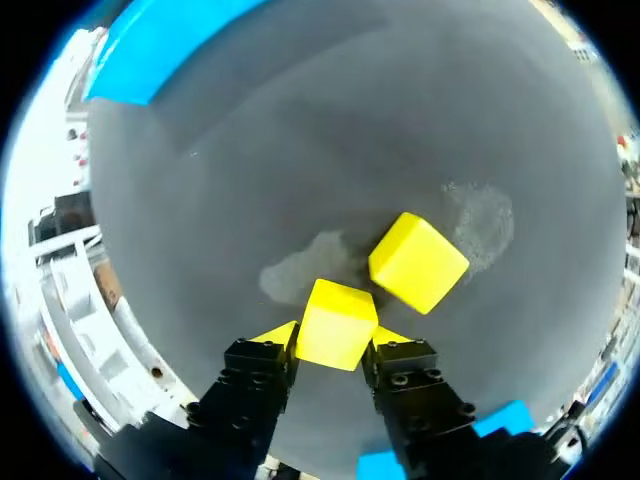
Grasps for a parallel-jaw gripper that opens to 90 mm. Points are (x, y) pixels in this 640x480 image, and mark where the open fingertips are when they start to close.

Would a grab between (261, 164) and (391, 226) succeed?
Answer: No

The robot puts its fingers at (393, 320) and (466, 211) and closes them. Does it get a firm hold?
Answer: Yes

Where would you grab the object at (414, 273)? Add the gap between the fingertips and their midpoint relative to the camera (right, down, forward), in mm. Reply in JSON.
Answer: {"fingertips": [[353, 218], [458, 284]], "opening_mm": 68, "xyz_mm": [41, 5, 98]}

